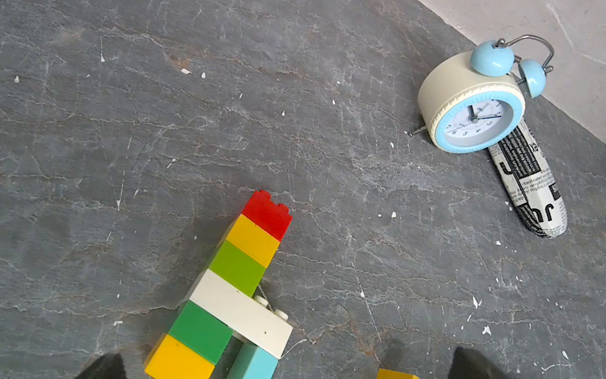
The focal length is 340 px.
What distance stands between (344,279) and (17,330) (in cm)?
21.1

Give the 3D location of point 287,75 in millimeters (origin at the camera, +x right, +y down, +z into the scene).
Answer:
(-15, -100, 314)

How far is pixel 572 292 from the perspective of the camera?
1.316 ft

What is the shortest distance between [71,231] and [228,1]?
22.8 centimetres

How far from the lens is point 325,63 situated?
341mm

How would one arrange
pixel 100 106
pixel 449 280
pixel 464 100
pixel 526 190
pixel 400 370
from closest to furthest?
pixel 100 106
pixel 400 370
pixel 464 100
pixel 449 280
pixel 526 190

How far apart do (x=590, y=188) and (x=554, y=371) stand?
0.892ft

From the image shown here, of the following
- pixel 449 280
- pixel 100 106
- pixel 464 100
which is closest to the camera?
pixel 100 106

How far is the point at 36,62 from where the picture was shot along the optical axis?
22.2 cm

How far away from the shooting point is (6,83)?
21.0cm

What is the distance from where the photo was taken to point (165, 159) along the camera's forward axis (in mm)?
241

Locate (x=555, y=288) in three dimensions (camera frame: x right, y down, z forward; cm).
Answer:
(27.9, 10.3, 39.1)

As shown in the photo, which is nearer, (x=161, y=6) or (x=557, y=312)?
(x=161, y=6)

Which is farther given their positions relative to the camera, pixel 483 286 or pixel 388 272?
pixel 483 286

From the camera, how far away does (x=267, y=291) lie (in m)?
0.245

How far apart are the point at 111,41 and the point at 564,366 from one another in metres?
0.502

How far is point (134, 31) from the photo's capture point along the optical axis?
0.260 metres

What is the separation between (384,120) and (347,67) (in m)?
0.064

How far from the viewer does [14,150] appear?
0.201 metres

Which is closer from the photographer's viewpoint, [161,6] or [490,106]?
[161,6]

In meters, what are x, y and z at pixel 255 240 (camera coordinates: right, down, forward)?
(-0.031, 0.031, 0.219)

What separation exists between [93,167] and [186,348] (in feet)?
0.411

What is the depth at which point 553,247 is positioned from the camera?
1.353 feet
